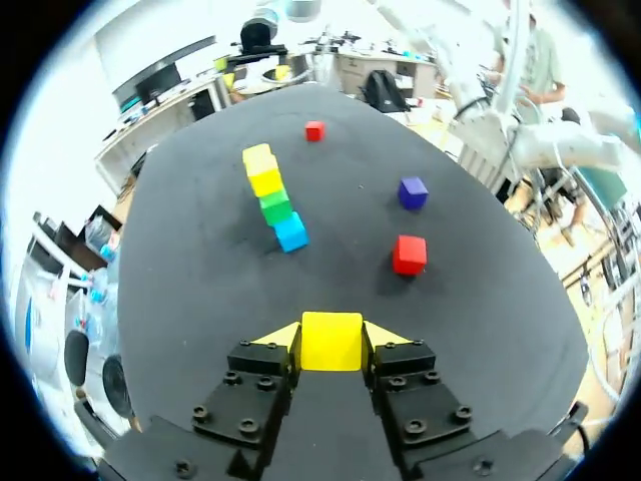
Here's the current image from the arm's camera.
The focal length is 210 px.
Toward the yellow cube at x=331, y=341: does the red cube at x=411, y=250 go closer to the camera or farther from the camera?
Answer: closer
Which direction, right or left, would a robot push the red cube at x=411, y=250 to get it to the green cube at x=274, y=204?
Answer: left
Is the width of the green cube at x=274, y=204 smaller than 2 centimeters? Reply YES or NO.
Answer: NO
Which direction, right or left, would a robot push the purple cube at x=413, y=192 to get it to the green cube at x=274, y=204?
Answer: left
